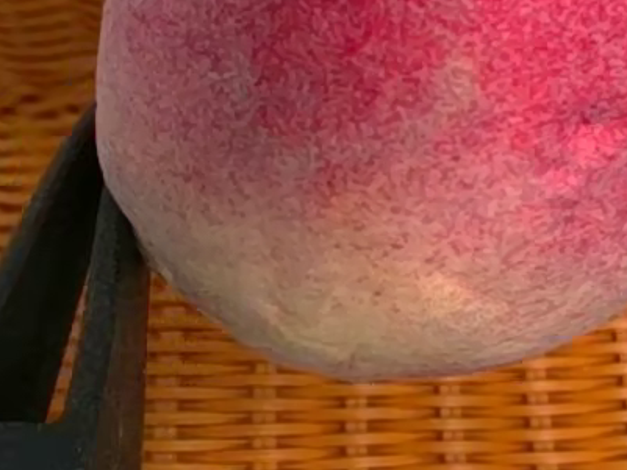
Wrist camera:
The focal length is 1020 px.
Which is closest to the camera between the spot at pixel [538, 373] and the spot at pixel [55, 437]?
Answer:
The spot at pixel [55, 437].
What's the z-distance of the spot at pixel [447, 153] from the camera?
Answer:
79 mm.
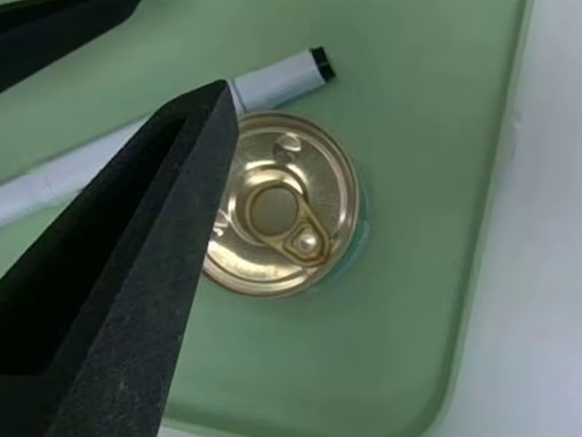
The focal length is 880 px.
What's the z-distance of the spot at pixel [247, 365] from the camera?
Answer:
346 mm.
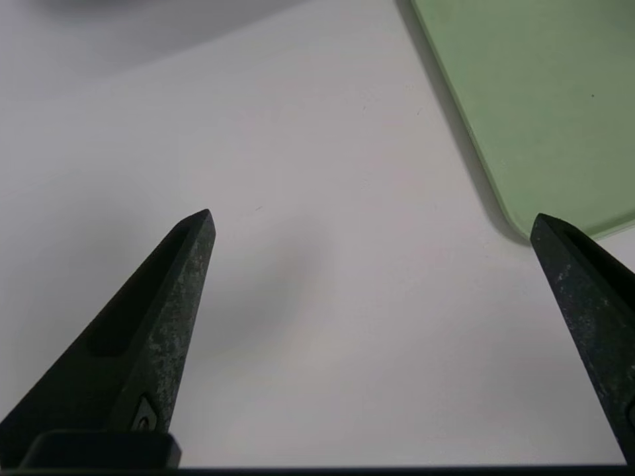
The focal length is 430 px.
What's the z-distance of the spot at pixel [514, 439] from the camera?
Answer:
246 mm.
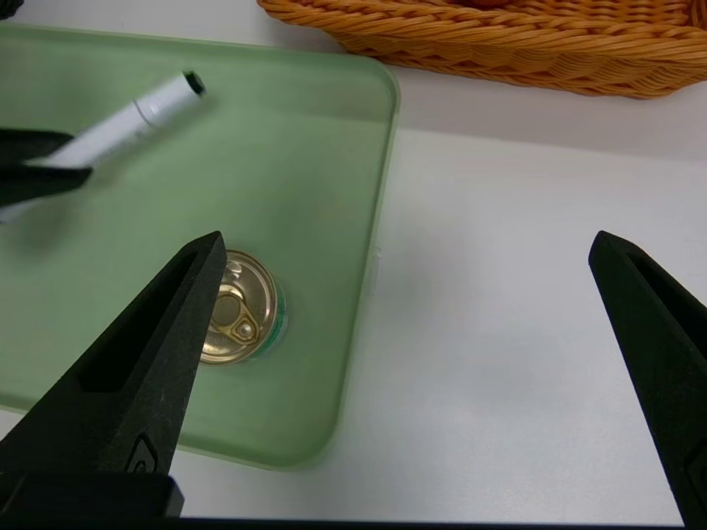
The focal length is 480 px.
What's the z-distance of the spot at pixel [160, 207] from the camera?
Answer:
328 mm.
